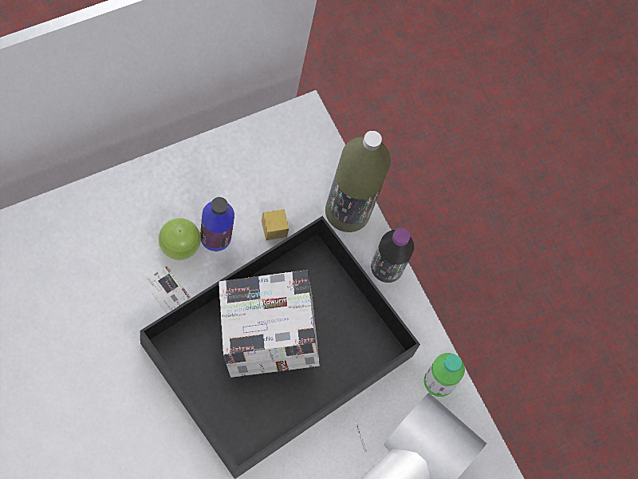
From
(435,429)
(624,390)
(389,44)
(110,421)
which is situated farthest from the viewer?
(389,44)

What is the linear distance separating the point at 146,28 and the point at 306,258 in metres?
0.53

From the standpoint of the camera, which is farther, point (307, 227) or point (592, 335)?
point (592, 335)

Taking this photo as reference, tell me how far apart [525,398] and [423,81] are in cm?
88.8

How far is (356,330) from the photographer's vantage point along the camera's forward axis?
2422mm

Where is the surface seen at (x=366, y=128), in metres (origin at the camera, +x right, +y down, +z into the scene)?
(0.123, -0.286, 3.394)

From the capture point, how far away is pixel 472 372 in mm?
3176

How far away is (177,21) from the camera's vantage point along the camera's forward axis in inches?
89.53

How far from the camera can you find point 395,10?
3.54m

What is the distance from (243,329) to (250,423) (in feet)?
0.60

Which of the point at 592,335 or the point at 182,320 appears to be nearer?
the point at 182,320

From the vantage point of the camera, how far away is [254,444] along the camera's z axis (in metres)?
2.32

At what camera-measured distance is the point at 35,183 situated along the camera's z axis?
2.58 meters

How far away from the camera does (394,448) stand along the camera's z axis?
1.87 meters

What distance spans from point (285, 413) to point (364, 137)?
517 millimetres

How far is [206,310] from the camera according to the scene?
2.40 metres

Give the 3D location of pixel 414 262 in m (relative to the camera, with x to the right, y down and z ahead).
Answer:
(0.238, 0.057, 3.268)
